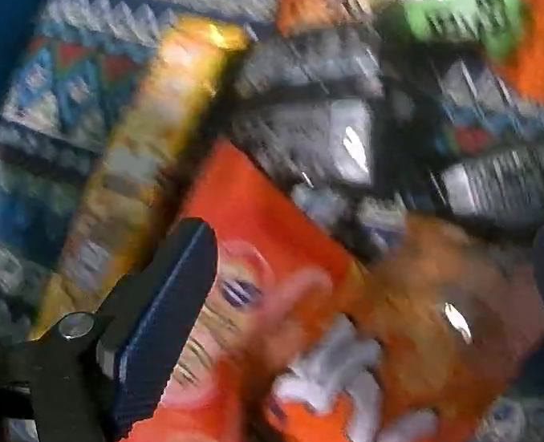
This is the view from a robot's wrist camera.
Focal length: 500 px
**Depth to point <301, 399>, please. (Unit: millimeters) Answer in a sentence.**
Point <301, 399> sits 172 millimetres from the camera.

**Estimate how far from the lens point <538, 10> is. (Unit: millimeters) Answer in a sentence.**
Looking through the camera, point <538, 10> is about 185 millimetres away.

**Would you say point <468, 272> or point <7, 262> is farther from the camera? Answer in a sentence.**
Between point <468, 272> and point <7, 262>, the more distant from the lens is point <7, 262>.

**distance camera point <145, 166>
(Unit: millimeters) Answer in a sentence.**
Looking through the camera, point <145, 166> is about 246 millimetres away.

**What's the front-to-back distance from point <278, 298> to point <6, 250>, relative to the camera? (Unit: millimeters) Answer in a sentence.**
Relative to the camera, point <6, 250> is deeper than point <278, 298> by 88 millimetres.

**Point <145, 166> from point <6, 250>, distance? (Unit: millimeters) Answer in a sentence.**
The distance separating point <145, 166> and point <6, 250> is roughly 119 millimetres.

